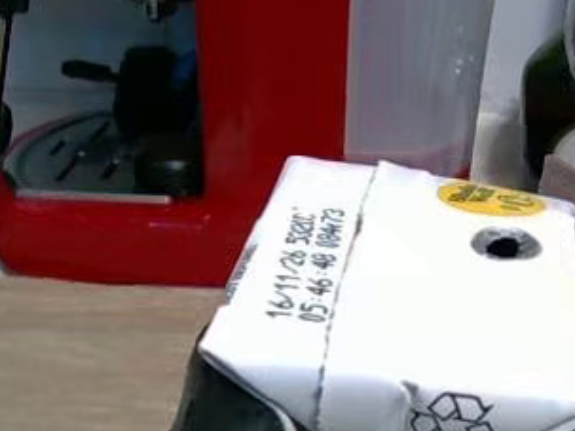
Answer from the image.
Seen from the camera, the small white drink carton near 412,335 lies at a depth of 69 mm.
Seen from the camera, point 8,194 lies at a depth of 393 mm.
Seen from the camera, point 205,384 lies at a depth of 69 mm.
